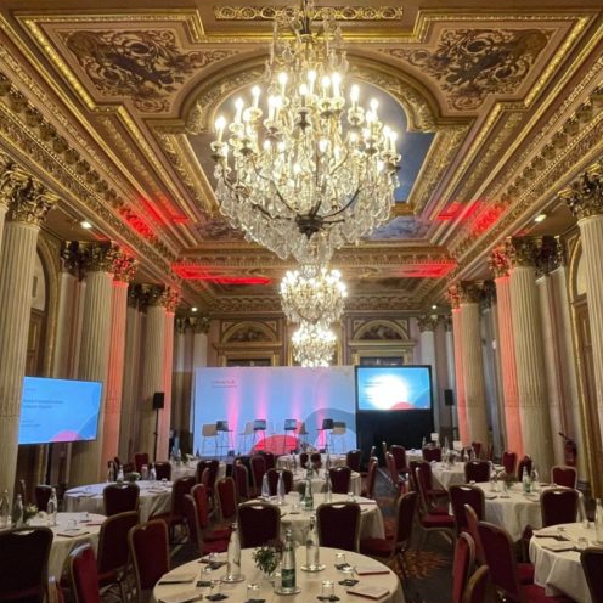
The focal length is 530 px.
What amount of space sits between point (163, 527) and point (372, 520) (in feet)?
7.50

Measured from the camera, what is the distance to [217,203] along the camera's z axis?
947cm

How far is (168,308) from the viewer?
1224cm

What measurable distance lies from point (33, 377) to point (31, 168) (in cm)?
281

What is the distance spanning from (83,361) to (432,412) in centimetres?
1036

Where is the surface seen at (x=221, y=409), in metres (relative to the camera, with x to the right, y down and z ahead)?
(-2.21, 3.00, 15.08)

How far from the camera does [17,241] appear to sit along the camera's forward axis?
646cm

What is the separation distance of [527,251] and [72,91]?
7.18 meters

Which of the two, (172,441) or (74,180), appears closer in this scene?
(74,180)

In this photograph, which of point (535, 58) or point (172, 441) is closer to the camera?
point (535, 58)

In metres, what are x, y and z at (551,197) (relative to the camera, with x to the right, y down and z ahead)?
(3.49, -1.45, 7.27)

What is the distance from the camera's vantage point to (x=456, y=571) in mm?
3110

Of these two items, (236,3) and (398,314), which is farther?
(398,314)

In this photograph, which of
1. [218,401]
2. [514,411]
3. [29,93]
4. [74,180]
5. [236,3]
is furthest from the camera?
[218,401]

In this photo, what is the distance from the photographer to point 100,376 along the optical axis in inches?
341

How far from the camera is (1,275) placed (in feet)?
20.8

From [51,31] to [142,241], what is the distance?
5308 mm

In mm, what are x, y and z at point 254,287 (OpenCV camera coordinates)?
(-1368, -416, 15794)

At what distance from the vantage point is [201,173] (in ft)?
27.2

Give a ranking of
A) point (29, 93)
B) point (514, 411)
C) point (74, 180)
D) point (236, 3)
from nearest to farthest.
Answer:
point (236, 3) < point (29, 93) < point (74, 180) < point (514, 411)

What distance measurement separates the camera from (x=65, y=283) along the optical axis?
9.05m

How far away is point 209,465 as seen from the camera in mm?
8659

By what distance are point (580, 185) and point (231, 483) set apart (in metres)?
5.61
